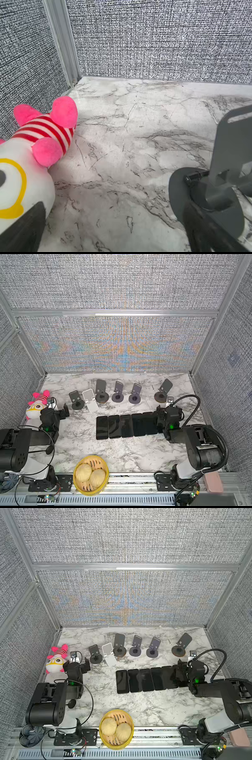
Operator: the grey stand at <241, 139> less than 200mm from the end effector fingertips
Robot: yes
